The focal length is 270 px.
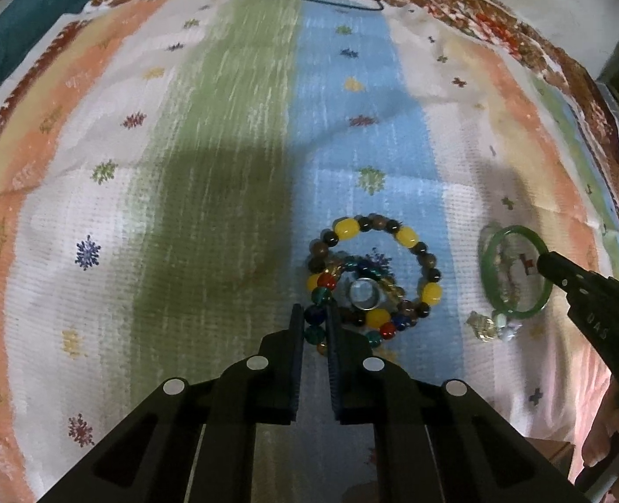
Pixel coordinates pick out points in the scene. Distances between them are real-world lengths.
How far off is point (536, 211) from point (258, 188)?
0.868 feet

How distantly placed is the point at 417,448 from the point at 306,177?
0.517ft

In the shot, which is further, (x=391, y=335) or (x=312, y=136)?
(x=312, y=136)

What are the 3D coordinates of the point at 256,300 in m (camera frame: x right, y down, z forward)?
(-0.029, 0.026, 0.143)

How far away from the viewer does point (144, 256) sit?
0.14 metres

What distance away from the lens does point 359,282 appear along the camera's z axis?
155 millimetres

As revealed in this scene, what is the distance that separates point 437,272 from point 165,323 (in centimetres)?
16.6

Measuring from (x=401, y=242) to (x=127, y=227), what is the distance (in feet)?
0.57

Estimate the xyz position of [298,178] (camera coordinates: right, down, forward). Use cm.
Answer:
(-0.7, -4.7, 16.9)

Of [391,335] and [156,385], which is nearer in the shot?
[156,385]

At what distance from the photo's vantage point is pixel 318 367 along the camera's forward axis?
0.447 feet

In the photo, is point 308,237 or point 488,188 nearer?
point 308,237

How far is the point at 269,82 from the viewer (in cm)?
19.6

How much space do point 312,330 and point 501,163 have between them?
0.24m

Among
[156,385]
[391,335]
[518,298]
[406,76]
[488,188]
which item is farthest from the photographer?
[406,76]

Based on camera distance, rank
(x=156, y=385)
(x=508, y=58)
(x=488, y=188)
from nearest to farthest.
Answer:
(x=156, y=385) → (x=488, y=188) → (x=508, y=58)

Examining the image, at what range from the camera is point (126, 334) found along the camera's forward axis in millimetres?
121

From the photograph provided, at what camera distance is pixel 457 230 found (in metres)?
0.17

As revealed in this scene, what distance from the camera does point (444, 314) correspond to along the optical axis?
15.5 centimetres

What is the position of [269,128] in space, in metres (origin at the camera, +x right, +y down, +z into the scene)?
(-0.029, -0.090, 0.181)

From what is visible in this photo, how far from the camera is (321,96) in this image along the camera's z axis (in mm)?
199

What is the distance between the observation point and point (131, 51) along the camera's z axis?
19.4 cm

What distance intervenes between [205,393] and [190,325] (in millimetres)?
75
